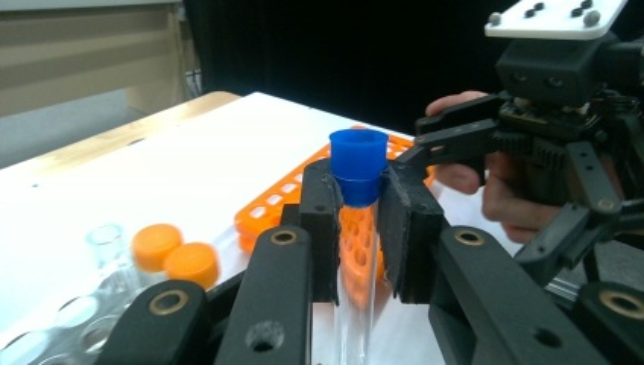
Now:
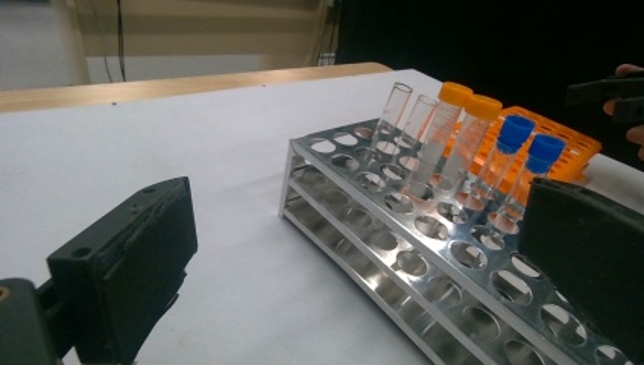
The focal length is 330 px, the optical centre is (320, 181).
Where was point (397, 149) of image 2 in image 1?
hidden
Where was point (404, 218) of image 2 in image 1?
out of view
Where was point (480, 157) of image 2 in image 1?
hidden
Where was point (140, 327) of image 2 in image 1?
on the gripper
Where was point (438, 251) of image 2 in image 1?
out of view
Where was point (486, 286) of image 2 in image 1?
out of view
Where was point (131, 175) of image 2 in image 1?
out of view
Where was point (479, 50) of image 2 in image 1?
[338, 42]
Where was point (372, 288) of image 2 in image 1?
out of view
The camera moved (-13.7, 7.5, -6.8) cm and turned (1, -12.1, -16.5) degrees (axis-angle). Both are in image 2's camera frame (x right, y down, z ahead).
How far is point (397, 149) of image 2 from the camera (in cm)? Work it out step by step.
Same point in image 1: hidden, so can't triangulate
Estimated depth ~ 24.7 cm
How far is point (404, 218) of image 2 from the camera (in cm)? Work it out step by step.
Same point in image 1: out of view, so can't triangulate
Estimated depth ~ 18.1 cm
